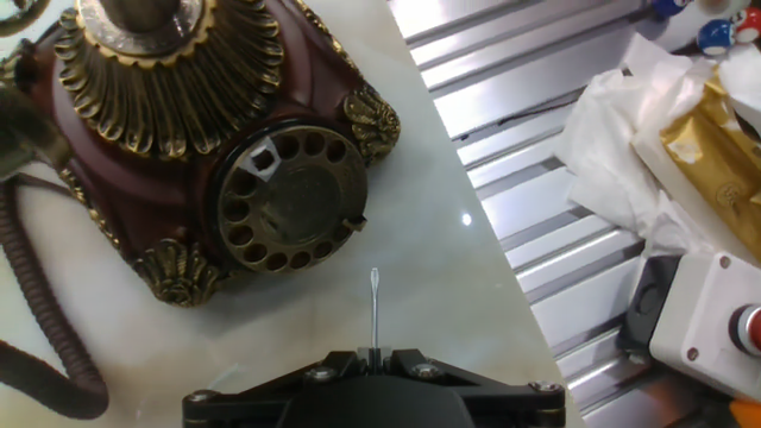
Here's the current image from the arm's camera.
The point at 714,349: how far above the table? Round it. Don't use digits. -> Seven centimetres.
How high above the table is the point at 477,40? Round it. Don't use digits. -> Zero centimetres.
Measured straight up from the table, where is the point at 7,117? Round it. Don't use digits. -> Nineteen centimetres.
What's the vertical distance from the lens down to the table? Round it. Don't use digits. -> Thirty-six centimetres.
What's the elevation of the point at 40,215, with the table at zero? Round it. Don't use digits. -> Zero centimetres.
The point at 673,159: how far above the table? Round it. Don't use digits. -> Four centimetres.
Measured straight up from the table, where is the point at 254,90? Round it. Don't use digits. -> Eleven centimetres.
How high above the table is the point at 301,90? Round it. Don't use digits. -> Eight centimetres.
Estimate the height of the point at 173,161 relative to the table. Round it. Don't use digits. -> Ten centimetres.
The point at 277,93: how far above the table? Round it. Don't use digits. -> Ten centimetres.
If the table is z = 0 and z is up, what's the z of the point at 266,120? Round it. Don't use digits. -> Eleven centimetres.
